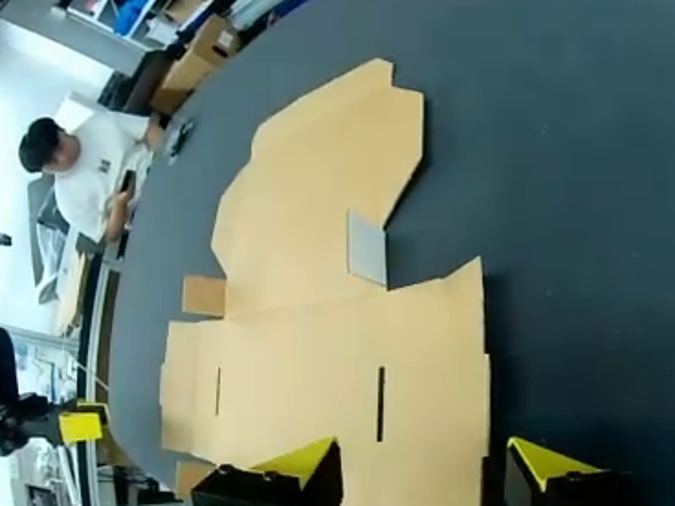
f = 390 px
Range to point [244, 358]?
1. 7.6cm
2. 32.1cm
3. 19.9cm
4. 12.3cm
2
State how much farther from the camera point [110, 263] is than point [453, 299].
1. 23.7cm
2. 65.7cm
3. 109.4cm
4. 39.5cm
3
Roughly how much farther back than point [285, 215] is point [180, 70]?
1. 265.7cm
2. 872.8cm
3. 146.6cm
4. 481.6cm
3
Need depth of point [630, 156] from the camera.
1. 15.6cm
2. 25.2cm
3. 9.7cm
1
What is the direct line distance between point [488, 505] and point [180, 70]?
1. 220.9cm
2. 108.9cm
1
